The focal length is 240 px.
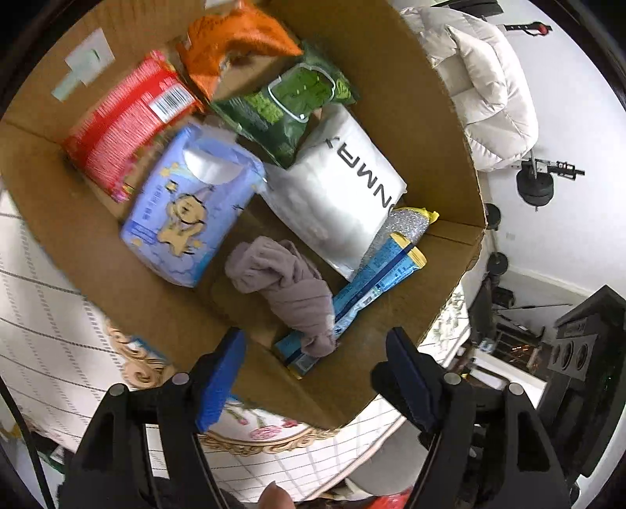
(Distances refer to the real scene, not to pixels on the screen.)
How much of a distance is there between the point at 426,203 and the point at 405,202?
3.1cm

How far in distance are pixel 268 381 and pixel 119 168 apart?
0.594ft

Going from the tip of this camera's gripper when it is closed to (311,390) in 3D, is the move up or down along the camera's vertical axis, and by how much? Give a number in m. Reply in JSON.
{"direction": "down", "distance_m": 0.084}

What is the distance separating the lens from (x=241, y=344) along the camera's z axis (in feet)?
0.34

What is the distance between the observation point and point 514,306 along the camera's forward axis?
2.50 meters

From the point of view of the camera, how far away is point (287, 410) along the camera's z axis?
13.3cm

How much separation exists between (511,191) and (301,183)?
7.776ft

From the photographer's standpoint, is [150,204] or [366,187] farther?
[366,187]

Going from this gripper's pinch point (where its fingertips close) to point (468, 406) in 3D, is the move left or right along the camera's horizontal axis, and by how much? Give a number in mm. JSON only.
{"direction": "right", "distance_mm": 49}

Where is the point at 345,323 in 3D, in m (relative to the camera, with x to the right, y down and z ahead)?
(0.028, 0.054, 0.215)

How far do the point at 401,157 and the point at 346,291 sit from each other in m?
0.15

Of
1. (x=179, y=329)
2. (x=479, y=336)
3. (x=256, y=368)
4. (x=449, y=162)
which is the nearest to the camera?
(x=179, y=329)

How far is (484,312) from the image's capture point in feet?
8.17

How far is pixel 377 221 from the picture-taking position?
19.2 centimetres

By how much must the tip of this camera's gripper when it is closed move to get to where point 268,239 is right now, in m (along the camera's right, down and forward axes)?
(-0.033, -0.053, 0.039)

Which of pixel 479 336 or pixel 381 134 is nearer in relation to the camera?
pixel 381 134

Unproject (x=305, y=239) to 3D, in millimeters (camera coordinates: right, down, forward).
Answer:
(-8, -21, 197)

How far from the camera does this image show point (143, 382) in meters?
0.18

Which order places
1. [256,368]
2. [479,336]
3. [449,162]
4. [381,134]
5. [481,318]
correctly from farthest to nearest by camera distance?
1. [481,318]
2. [479,336]
3. [381,134]
4. [449,162]
5. [256,368]

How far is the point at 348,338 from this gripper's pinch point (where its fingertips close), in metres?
0.11

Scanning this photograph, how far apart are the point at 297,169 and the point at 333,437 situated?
449mm

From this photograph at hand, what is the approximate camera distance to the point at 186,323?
0.430 feet

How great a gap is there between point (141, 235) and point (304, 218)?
0.12m

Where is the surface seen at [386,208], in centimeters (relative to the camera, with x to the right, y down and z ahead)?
(6.0, -4.8, 19.2)

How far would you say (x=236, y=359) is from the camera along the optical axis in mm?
95

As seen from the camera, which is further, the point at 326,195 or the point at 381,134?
the point at 381,134

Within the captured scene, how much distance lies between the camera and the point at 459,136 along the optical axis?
6.17 inches
